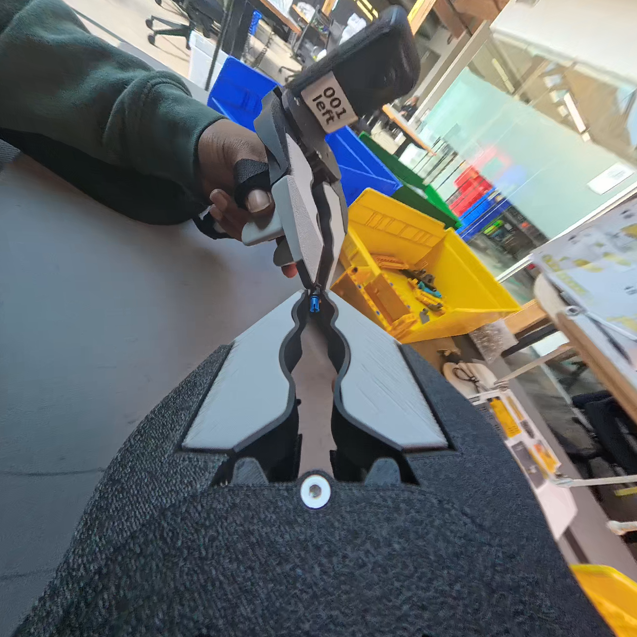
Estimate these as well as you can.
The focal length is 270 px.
<question>Estimate how far from the lens the point at (166, 279) is.</question>
<answer>It's about 0.23 m away.</answer>
<question>Estimate how far from the lens the point at (73, 410) is.</question>
<answer>It's about 0.15 m away.</answer>
<question>Estimate how far from the lens the point at (296, 62) is.</question>
<answer>It's about 4.32 m away.</answer>
<question>Estimate how far from the lens the point at (219, 197) is.</question>
<answer>It's about 0.21 m away.</answer>
<question>Estimate how far from the lens the point at (244, 5) is.</question>
<answer>It's about 1.98 m away.</answer>
<question>Estimate how far from the lens the point at (619, 1) is.</question>
<answer>It's about 3.03 m away.</answer>
